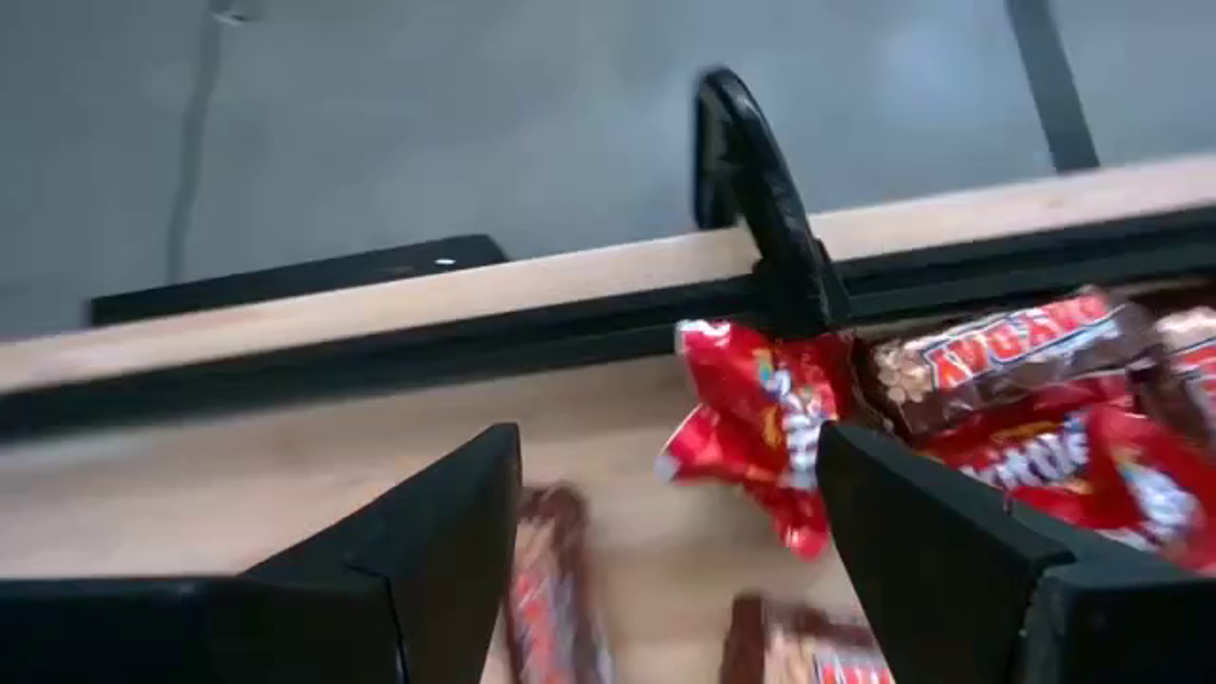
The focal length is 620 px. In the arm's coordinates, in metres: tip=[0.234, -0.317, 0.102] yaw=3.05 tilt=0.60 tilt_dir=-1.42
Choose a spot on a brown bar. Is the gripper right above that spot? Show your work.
Brown bar: at (1007, 352)
Where the gripper would land: (698, 460)
Offset right in the image ≈ 0.095 m
Offset up in the image ≈ 0.033 m
Image right, in the arm's axes = (cos(yaw), sin(yaw)) = (cos(3.05), sin(3.05)) = (-0.996, 0.091)
Image up, in the arm's axes = (-sin(yaw), cos(yaw)) = (-0.091, -0.996)
Move = offset right * image right + offset up * image up = 0.095 * (-0.996, 0.091) + 0.033 * (-0.091, -0.996) = (-0.098, -0.024) m
Target = tip + move = (0.234, -0.317) + (-0.098, -0.024) = (0.136, -0.341) m
Distance to move = sqrt((-0.098)^2 + (-0.024)^2) = 0.101 m
Lined up (within 0.02 m)? 0.101 >= 0.02, so no
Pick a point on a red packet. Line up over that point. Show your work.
Red packet: at (760, 428)
Where the gripper would land: (698, 460)
Offset right in the image ≈ 0.019 m
Offset up in the image ≈ 0.010 m
Image right, in the arm's axes = (cos(yaw), sin(yaw)) = (cos(3.05), sin(3.05)) = (-0.996, 0.091)
Image up, in the arm's axes = (-sin(yaw), cos(yaw)) = (-0.091, -0.996)
Move = offset right * image right + offset up * image up = 0.019 * (-0.996, 0.091) + 0.010 * (-0.091, -0.996) = (-0.020, -0.008) m
Target = tip + move = (0.234, -0.317) + (-0.020, -0.008) = (0.214, -0.325) m
Distance to move = sqrt((-0.020)^2 + (-0.008)^2) = 0.022 m
Already lined up (within 0.02 m)? 0.022 >= 0.02, so no
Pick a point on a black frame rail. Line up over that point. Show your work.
Black frame rail: at (380, 361)
Where the gripper would land: (698, 460)
Offset right in the image ≈ -0.115 m
Offset up in the image ≈ 0.037 m
Image right, in the arm's axes = (cos(yaw), sin(yaw)) = (cos(3.05), sin(3.05)) = (-0.996, 0.091)
Image up, in the arm's axes = (-sin(yaw), cos(yaw)) = (-0.091, -0.996)
Move = offset right * image right + offset up * image up = -0.115 * (-0.996, 0.091) + 0.037 * (-0.091, -0.996) = (0.111, -0.047) m
Target = tip + move = (0.234, -0.317) + (0.111, -0.047) = (0.345, -0.364) m
Distance to move = sqrt(0.111^2 + (-0.047)^2) = 0.121 m
Already lined up (within 0.02 m)? 0.121 >= 0.02, so no
